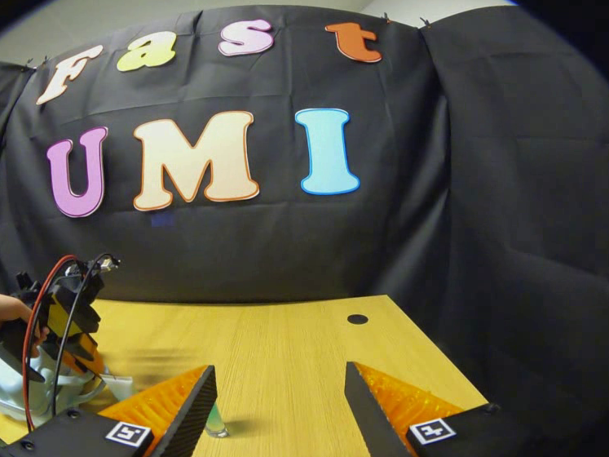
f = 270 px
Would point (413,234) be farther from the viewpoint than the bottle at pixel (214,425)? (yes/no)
yes
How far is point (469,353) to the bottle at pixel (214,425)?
roughly 0.877 meters
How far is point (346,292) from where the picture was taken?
roughly 0.811 meters
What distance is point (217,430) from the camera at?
roughly 0.247 meters
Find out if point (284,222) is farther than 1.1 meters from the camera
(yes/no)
no
